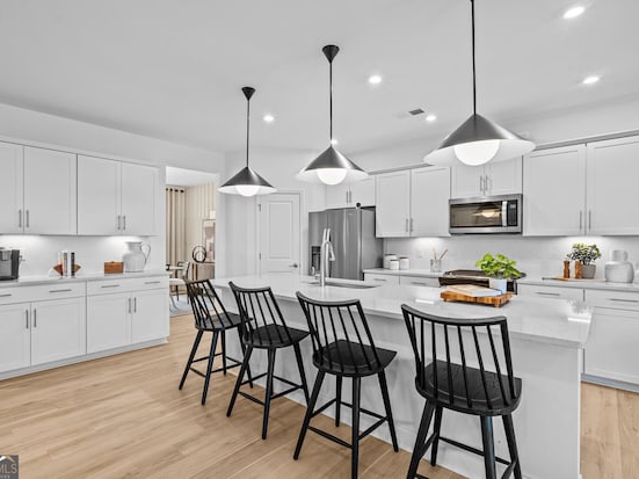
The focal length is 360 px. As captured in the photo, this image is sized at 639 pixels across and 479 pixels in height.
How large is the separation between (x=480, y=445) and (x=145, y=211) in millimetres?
4375

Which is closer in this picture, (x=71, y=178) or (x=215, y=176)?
(x=71, y=178)

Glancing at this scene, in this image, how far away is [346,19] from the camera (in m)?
2.34

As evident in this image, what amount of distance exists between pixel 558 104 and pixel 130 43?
13.0 feet

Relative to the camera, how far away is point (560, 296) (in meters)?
3.52

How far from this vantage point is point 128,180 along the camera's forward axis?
14.7 ft

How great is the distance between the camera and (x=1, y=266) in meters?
3.52

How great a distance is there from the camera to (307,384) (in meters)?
2.85

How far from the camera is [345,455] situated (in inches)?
86.6

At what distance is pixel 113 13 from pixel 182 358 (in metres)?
3.27

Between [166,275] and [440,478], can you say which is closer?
[440,478]

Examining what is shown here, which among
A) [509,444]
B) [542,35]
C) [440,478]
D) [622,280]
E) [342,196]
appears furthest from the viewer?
[342,196]

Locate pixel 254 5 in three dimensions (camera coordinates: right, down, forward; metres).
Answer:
(-0.40, -1.43, 2.21)

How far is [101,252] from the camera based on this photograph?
4541 millimetres

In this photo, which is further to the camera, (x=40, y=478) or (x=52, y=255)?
(x=52, y=255)

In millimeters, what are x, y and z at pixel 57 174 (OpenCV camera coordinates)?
(-2828, -700, 3908)

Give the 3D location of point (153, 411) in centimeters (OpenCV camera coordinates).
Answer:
(-128, 132, 279)

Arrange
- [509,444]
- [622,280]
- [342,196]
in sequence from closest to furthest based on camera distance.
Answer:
[509,444]
[622,280]
[342,196]

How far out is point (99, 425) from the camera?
8.50 ft

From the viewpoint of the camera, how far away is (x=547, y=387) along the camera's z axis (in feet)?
5.77

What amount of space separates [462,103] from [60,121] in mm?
4439

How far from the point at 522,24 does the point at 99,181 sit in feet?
14.3

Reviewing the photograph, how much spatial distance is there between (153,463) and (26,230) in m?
2.93
